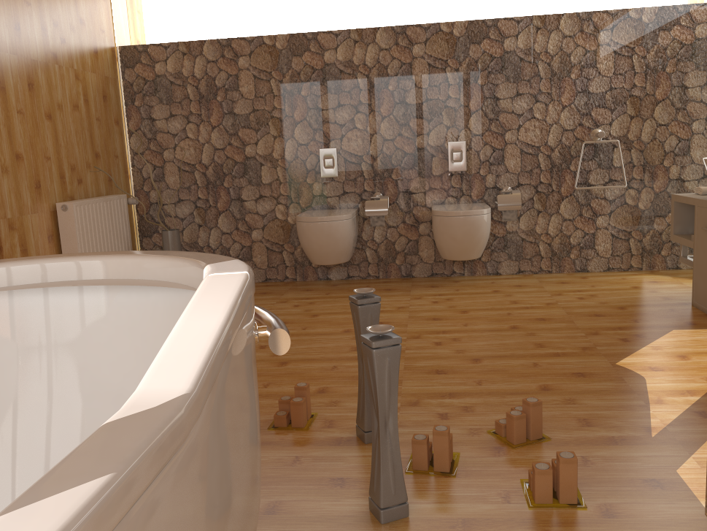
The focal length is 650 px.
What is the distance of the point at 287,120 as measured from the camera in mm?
4461

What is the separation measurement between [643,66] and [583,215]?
1013mm

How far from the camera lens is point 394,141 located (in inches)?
174

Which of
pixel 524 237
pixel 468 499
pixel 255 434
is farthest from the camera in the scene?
pixel 524 237

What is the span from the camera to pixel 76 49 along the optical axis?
4.00 m

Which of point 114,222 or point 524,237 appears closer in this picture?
point 114,222

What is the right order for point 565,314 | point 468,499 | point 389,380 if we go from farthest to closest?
1. point 565,314
2. point 468,499
3. point 389,380

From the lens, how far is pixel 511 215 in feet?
14.0

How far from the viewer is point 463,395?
236 centimetres

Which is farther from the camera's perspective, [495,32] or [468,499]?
[495,32]

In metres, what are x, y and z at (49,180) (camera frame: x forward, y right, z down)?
(3.66, -1.72, -0.48)

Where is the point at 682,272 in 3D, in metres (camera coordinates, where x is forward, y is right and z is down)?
(4.27, 2.18, 0.05)

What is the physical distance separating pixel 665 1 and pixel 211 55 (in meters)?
2.98

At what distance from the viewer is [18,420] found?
4.73 feet

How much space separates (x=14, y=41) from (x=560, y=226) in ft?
11.4

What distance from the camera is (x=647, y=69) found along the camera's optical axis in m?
4.16

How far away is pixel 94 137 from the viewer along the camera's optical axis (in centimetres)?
418

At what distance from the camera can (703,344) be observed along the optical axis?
9.17 feet

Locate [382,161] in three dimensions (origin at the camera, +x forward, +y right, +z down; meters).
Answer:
(4.44, 0.20, -0.71)

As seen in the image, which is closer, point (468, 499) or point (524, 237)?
point (468, 499)

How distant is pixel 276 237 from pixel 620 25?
2.67m

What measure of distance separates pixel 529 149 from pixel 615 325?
1.59 meters

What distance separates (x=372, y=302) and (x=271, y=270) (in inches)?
110
